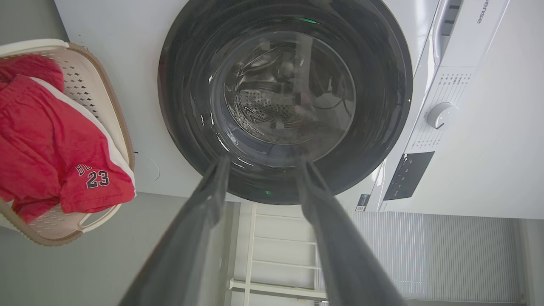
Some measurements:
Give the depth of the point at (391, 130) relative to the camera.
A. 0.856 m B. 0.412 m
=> B.
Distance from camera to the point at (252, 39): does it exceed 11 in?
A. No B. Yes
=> B.
